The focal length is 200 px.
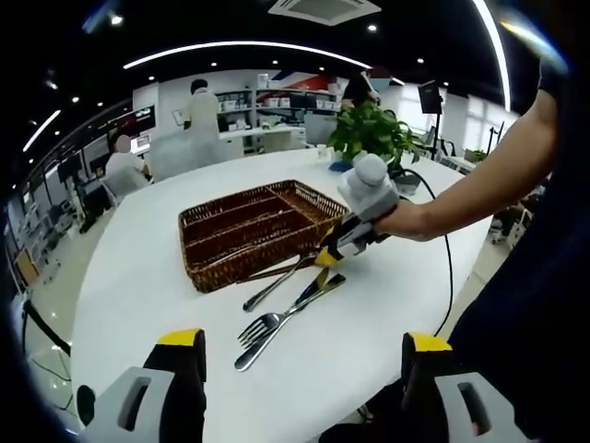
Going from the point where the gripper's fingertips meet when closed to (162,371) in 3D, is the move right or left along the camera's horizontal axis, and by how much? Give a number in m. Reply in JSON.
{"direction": "left", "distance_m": 0.057}

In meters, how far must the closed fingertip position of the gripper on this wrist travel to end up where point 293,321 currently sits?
0.168

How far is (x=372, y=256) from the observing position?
407mm

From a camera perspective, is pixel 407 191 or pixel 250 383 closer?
pixel 250 383

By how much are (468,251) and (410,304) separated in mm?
328

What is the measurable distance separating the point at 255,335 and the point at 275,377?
6.9 centimetres

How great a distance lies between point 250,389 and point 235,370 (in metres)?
0.033

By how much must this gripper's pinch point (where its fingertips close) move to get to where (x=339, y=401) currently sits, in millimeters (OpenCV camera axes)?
(44, 148, 49)

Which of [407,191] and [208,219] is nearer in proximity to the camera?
[208,219]

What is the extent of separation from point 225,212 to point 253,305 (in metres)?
0.254

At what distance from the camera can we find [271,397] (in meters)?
0.176

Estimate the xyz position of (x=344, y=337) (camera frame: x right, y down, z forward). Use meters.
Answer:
(0.056, 0.144, 0.252)

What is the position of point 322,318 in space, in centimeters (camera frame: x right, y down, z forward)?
(2.6, 12.4, 27.9)

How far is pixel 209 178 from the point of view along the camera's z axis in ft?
2.788

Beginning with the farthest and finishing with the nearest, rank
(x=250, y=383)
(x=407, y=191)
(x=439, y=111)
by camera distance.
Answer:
(x=439, y=111)
(x=407, y=191)
(x=250, y=383)

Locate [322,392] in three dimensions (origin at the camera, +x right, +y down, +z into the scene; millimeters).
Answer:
(21, 190, 183)

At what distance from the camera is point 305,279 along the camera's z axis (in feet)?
1.146

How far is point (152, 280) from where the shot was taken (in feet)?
1.018

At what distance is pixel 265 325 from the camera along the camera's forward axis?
10.32 inches

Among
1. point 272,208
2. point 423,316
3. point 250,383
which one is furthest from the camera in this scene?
point 272,208

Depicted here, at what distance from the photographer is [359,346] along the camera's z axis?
0.784ft

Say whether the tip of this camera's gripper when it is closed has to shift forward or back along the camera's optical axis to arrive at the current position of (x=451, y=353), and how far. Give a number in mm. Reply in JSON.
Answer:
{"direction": "back", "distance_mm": 60}

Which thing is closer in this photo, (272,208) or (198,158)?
(272,208)

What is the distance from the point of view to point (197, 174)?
3.039ft

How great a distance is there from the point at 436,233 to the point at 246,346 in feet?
1.035

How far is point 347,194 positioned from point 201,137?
3.595ft

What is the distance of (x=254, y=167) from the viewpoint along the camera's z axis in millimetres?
992
